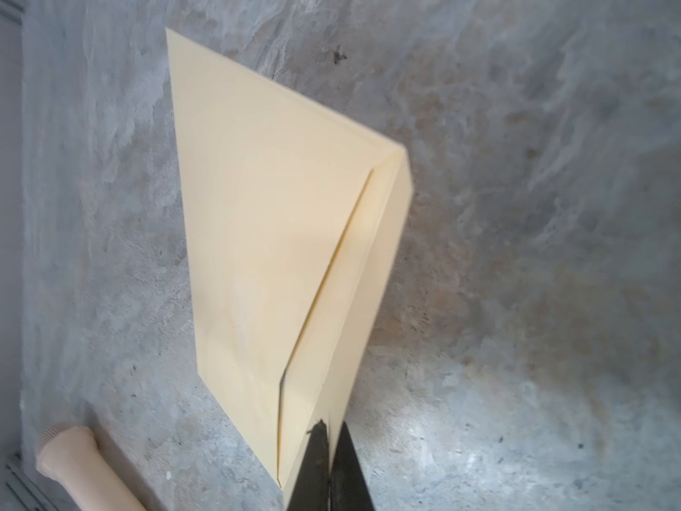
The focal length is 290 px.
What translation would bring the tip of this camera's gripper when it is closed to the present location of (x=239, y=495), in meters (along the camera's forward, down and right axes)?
(0.116, 0.117, -0.073)

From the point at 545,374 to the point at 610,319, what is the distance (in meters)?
0.032

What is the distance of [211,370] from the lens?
224 millimetres

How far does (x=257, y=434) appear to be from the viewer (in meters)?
0.192

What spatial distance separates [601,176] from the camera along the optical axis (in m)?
0.123

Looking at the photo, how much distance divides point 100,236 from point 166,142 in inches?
6.00

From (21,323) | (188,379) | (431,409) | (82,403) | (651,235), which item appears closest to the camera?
(651,235)

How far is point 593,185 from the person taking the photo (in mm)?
124

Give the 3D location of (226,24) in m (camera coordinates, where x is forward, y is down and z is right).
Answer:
(0.235, -0.170, -0.091)

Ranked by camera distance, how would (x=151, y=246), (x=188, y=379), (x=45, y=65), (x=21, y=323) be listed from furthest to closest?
(x=21, y=323) > (x=45, y=65) > (x=151, y=246) > (x=188, y=379)

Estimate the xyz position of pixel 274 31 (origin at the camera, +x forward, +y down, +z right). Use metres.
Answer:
(0.211, -0.147, -0.048)

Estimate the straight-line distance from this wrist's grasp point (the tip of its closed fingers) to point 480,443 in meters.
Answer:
0.090

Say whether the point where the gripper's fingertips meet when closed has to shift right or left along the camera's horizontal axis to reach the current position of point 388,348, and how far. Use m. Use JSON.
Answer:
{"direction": "right", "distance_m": 0.032}

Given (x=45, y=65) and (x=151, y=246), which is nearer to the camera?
(x=151, y=246)

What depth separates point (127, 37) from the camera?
309 millimetres

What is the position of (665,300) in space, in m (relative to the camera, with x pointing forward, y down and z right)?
(0.112, 0.016, 0.122)

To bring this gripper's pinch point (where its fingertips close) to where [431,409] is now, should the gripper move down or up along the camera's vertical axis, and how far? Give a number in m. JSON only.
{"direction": "down", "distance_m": 0.019}

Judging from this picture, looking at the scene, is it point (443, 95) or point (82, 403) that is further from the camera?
point (82, 403)

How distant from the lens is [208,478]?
22.4cm

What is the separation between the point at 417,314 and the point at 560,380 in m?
0.065

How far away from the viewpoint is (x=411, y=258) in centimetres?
15.7

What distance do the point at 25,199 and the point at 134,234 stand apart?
13.71 inches

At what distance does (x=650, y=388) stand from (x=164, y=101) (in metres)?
0.376

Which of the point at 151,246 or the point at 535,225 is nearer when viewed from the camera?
the point at 535,225

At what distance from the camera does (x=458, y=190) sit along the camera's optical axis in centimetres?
14.8

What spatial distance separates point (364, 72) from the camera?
0.176m

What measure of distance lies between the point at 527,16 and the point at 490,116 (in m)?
0.041
